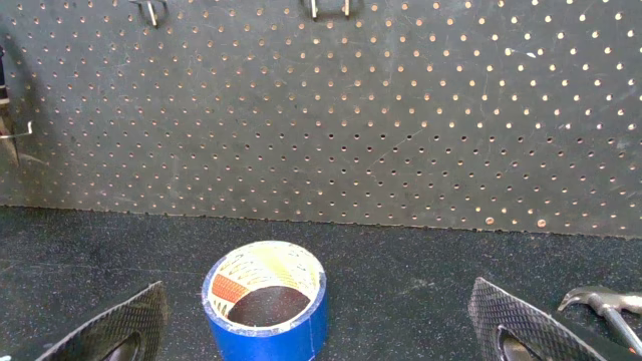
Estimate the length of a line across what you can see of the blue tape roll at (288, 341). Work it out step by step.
True span: about 8.6 cm
Opposite edges: (203, 300), (327, 300)
Span in the image = 327 - 203 = 124 px
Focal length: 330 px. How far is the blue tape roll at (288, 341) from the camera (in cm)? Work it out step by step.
Depth = focal length * true span / span in the image = 330 * 8.6 / 124 = 22.9 cm
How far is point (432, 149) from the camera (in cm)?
32.0
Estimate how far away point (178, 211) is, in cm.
40.1
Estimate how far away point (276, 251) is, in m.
0.273
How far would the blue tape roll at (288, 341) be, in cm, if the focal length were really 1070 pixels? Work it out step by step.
Depth = focal length * true span / span in the image = 1070 * 8.6 / 124 = 74.2 cm
